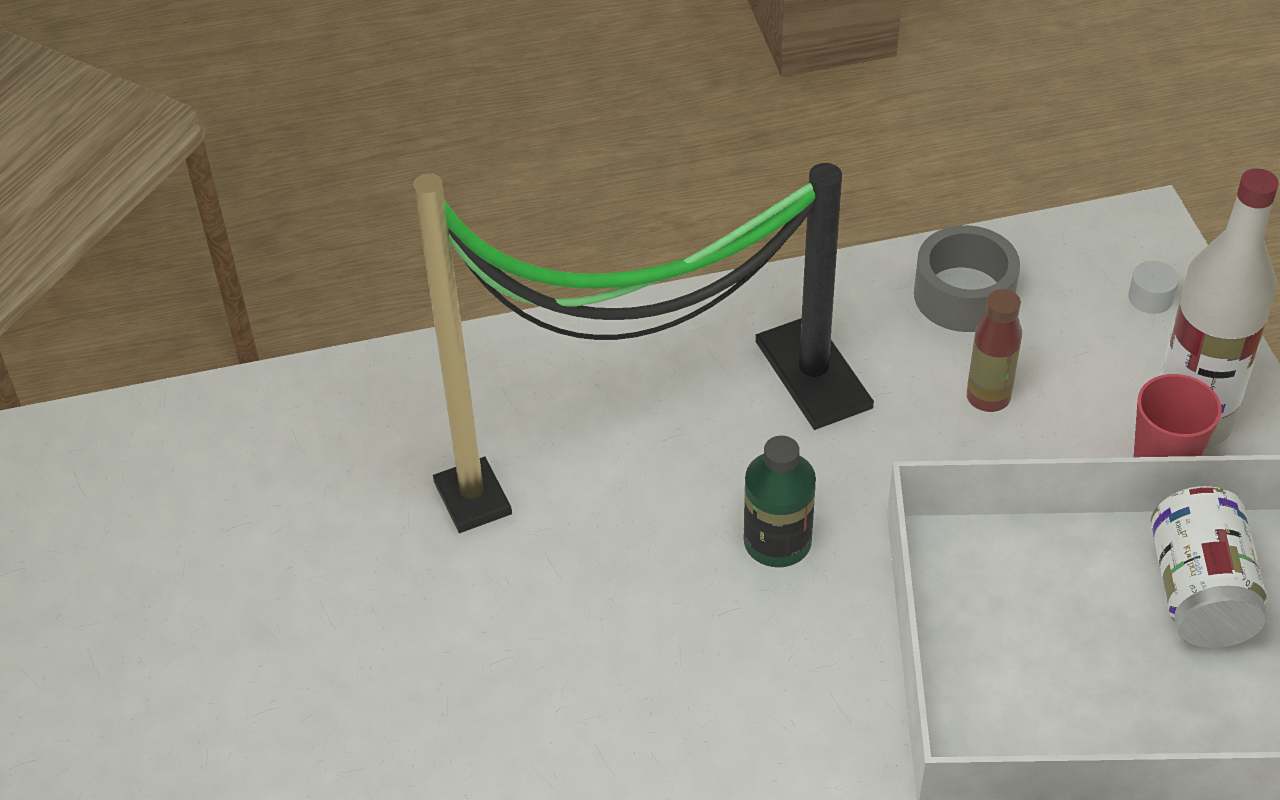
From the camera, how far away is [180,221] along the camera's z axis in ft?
9.93

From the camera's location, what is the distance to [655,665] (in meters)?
1.73

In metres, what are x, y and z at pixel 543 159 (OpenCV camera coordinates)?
(-0.147, -0.367, 3.094)

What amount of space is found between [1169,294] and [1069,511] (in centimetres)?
27.8

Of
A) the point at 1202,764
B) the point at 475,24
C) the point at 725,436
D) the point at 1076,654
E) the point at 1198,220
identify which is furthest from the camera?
the point at 475,24

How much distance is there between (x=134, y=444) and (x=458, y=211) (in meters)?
1.19

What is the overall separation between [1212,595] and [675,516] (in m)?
0.47

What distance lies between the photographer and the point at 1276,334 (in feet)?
9.27

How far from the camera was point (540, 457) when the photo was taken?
1878 millimetres

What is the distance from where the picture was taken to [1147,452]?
5.889ft

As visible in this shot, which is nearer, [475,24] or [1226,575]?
[1226,575]

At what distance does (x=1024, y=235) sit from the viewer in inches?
80.72

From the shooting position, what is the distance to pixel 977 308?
1.94m

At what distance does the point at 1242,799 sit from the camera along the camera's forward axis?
1.62 m

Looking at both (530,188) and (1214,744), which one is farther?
(530,188)

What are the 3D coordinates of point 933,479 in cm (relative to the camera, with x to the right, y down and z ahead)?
(25.8, 7.0, 178.0)

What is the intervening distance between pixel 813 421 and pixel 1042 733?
1.221ft
